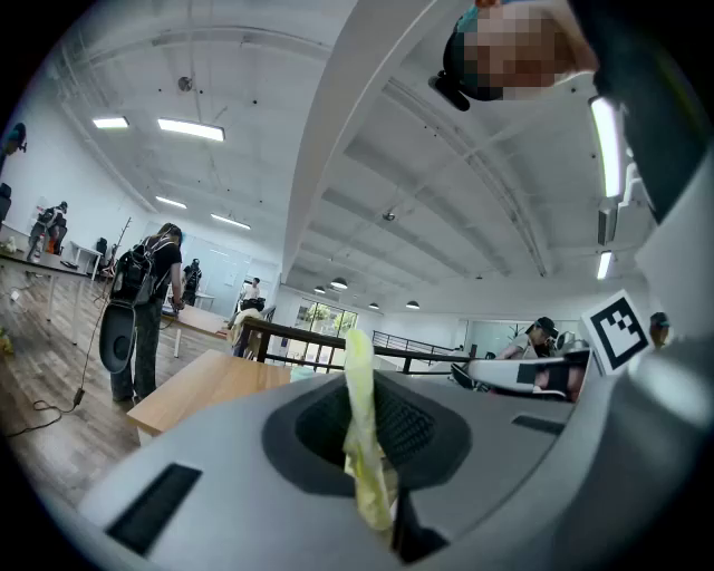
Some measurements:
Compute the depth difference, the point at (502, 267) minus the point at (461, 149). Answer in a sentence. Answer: Behind the point at (461, 149), at a greater camera distance, sits the point at (502, 267), by 7.7 feet.
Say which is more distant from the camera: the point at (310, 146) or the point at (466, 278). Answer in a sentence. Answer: Comparing how far the point at (310, 146) and the point at (466, 278) are from the camera, the farther is the point at (466, 278).
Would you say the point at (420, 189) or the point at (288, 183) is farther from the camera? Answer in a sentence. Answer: Of the point at (420, 189) and the point at (288, 183), the one farther from the camera is the point at (288, 183).
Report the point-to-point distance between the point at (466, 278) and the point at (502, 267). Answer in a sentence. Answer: Measured point to point, the point at (466, 278) and the point at (502, 267) are 4.3 feet apart.
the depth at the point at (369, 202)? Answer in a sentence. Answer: Relative to the camera, the point at (369, 202) sits at a depth of 10.9 feet.
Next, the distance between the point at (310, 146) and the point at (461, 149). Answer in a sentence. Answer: The distance of the point at (310, 146) from the point at (461, 149) is about 5.7 feet.
